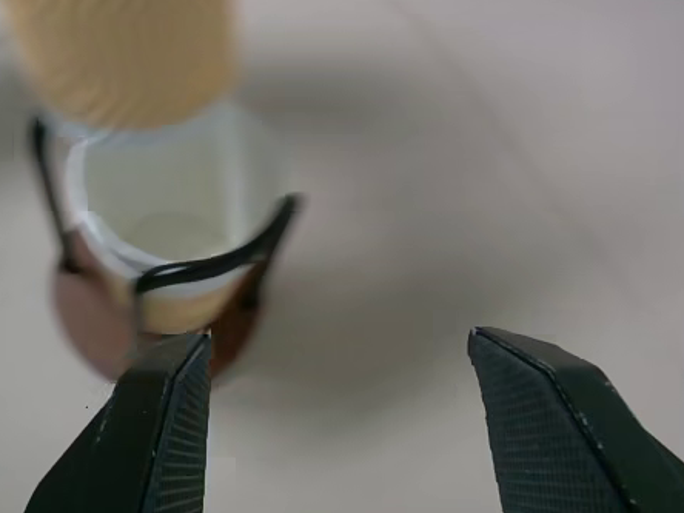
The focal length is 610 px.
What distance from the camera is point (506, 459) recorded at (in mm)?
95

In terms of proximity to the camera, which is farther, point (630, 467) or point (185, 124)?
point (185, 124)

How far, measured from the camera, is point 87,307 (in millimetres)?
286

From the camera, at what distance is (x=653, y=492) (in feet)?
0.214

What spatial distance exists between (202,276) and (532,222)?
0.275m

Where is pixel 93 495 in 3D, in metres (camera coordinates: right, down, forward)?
(-0.026, 0.025, 0.060)

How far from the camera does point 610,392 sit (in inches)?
3.05

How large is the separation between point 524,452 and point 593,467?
18mm

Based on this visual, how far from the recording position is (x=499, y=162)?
1.379 ft

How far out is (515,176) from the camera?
41.9cm

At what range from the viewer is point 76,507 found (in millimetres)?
59

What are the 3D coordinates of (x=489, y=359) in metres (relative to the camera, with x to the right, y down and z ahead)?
(0.023, 0.017, 0.100)

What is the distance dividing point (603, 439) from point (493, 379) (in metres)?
0.029

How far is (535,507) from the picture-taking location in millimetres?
82

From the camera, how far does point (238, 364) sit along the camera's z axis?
0.300 metres

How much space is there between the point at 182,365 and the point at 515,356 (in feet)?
0.155

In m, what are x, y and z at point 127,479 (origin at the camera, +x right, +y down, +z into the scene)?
(-0.023, 0.024, 0.061)

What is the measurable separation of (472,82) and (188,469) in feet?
1.352
